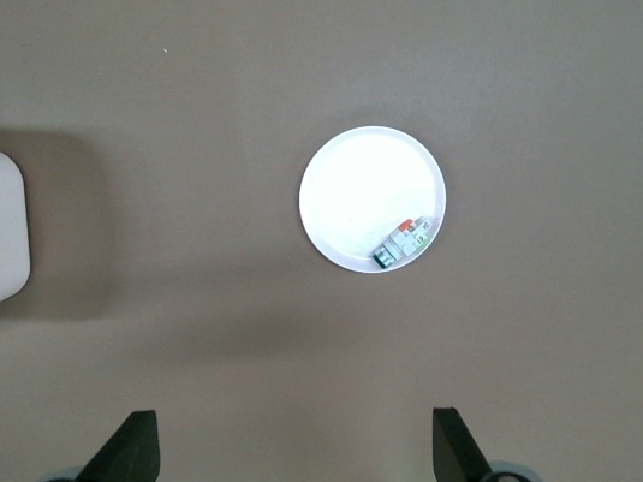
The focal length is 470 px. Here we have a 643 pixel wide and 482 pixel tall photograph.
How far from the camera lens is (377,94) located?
58.5 centimetres

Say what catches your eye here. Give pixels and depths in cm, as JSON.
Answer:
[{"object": "white plate", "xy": [353, 186], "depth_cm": 59.8}]

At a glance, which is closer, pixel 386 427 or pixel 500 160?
pixel 500 160

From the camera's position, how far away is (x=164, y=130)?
1.967 ft

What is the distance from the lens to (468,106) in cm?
58.3

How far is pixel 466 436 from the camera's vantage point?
0.126 metres

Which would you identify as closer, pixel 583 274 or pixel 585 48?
pixel 585 48

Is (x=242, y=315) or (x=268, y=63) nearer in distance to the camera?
(x=268, y=63)

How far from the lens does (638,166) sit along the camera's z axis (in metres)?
0.588

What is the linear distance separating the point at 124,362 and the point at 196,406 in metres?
0.119

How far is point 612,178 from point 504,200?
14.1cm

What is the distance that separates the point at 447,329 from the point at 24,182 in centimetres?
59.7

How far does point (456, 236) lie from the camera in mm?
608

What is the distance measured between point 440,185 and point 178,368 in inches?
17.05

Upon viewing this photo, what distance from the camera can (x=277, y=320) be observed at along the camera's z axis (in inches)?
24.91

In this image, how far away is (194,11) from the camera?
22.70 inches

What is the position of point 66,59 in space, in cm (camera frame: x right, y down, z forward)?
(-32.2, -23.0, 59.0)

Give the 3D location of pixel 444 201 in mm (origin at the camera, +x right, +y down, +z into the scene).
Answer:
(155, -50, 587)
